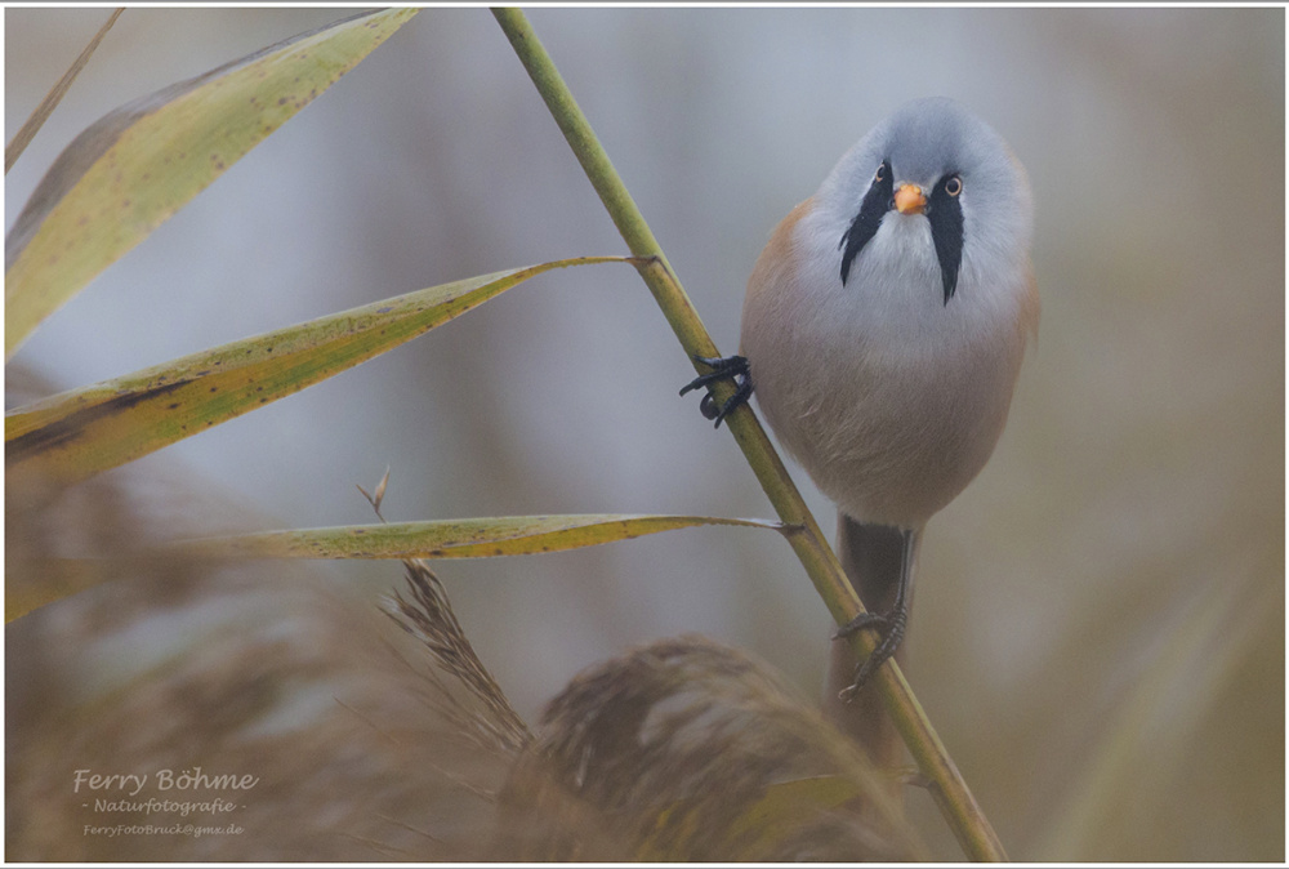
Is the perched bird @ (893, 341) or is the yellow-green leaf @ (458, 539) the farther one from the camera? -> the perched bird
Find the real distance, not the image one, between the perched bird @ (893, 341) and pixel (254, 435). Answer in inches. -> 5.1 inches
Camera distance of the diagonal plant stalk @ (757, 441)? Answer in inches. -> 7.7 inches
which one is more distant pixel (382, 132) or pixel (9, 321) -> pixel (382, 132)
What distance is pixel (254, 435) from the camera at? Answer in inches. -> 10.3 inches
